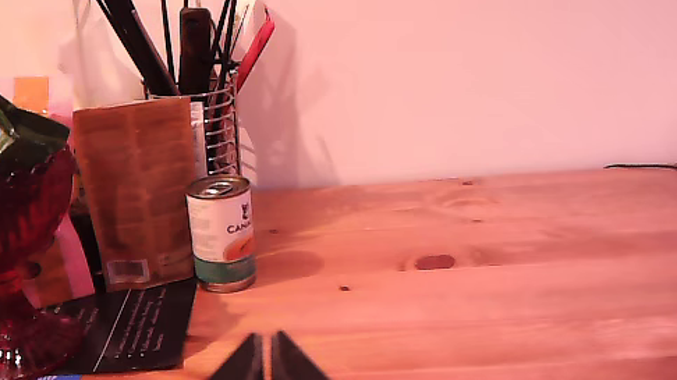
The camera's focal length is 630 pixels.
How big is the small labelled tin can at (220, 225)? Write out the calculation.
Physical span ≈ 9.9 cm
Edge pixels: (217, 176), (226, 291)
Apparent span = √((226 − 217)² + (291 − 176)²) = 115 px
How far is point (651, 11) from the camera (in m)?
0.65
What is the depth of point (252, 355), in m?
0.12
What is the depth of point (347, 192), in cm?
74.5
